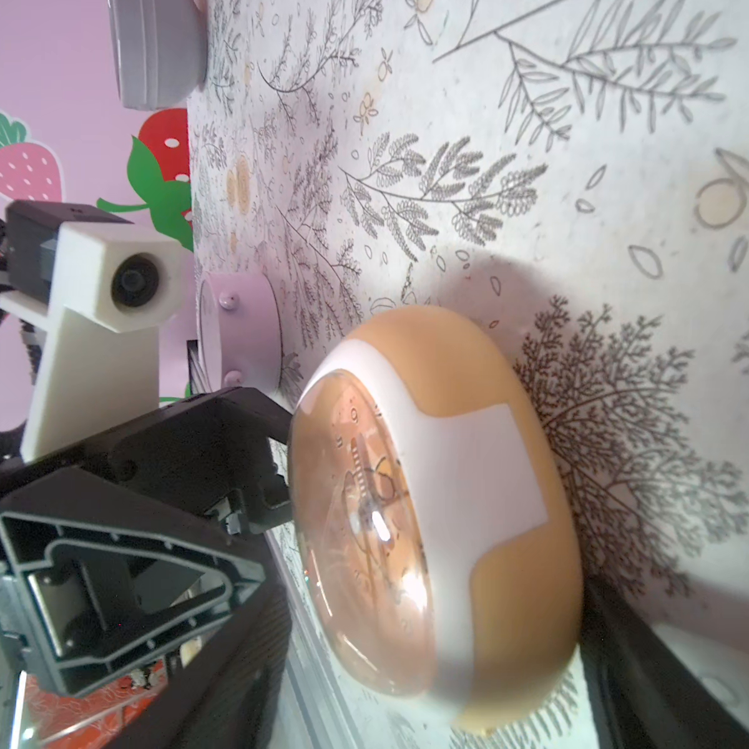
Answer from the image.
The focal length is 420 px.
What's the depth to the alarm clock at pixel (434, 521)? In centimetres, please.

About 7.8 centimetres

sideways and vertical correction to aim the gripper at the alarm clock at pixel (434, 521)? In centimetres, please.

Left 0.0 centimetres; up 2.9 centimetres

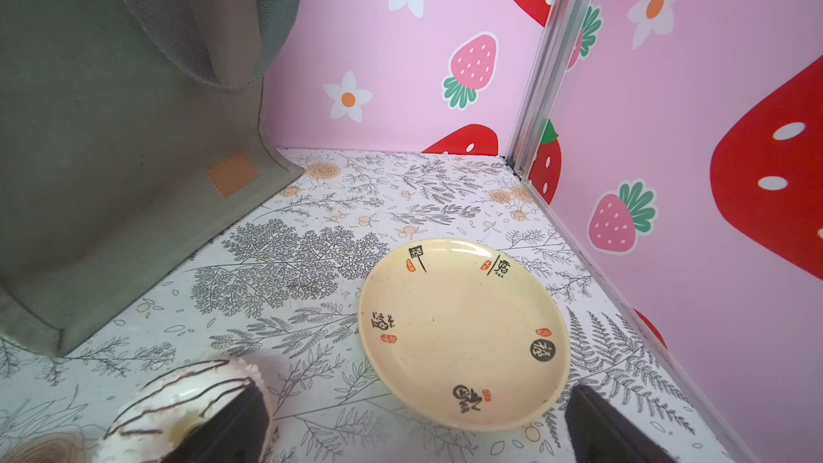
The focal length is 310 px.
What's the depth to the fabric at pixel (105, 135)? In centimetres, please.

About 19.4 centimetres

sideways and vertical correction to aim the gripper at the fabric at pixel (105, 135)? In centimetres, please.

Left 19.6 centimetres; up 5.0 centimetres

